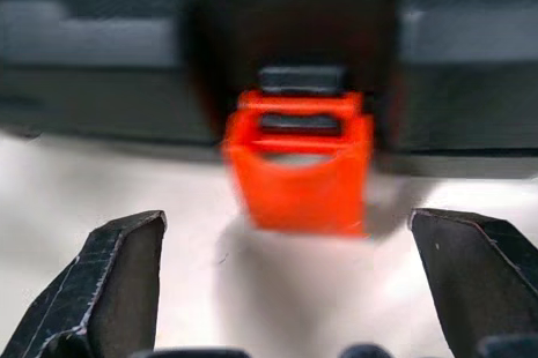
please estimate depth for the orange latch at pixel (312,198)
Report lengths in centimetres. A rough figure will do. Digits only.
9
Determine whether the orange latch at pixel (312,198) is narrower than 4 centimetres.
Yes
